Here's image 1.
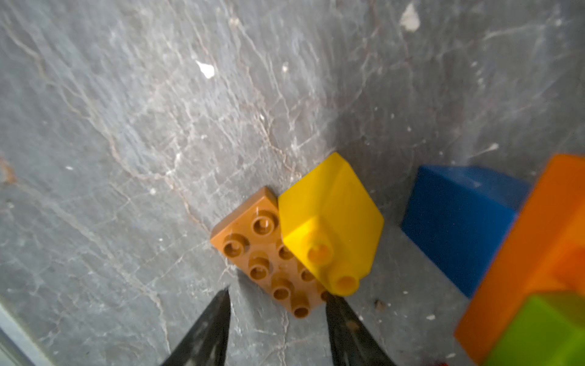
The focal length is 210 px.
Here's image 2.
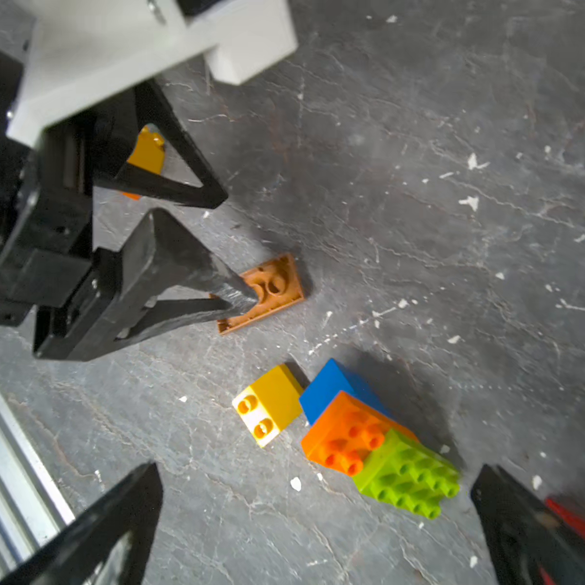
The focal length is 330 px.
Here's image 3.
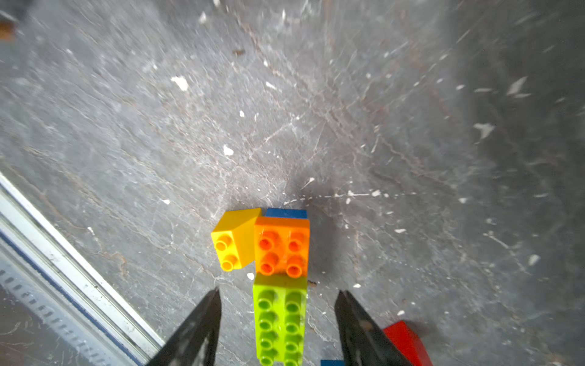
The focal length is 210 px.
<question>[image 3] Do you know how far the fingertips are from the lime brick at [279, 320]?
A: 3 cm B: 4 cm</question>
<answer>B: 4 cm</answer>
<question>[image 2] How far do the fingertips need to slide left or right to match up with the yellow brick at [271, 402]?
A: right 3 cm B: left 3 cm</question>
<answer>B: left 3 cm</answer>
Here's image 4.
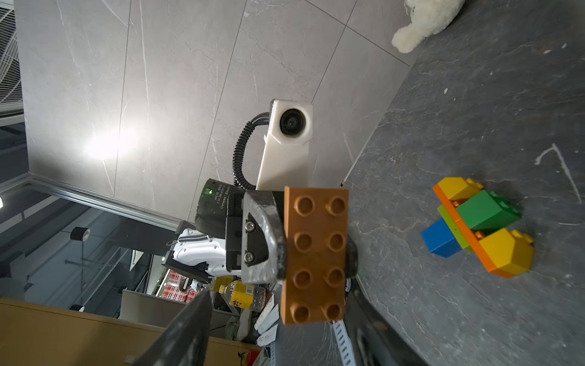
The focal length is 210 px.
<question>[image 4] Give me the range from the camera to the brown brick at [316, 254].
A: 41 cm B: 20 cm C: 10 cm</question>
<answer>C: 10 cm</answer>
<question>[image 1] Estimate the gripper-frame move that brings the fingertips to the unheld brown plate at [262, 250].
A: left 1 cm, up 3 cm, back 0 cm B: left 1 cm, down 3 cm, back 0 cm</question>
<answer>A: left 1 cm, up 3 cm, back 0 cm</answer>
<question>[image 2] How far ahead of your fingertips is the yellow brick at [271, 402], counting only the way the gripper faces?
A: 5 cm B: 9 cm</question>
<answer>B: 9 cm</answer>
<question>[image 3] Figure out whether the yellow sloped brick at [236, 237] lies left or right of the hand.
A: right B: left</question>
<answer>B: left</answer>
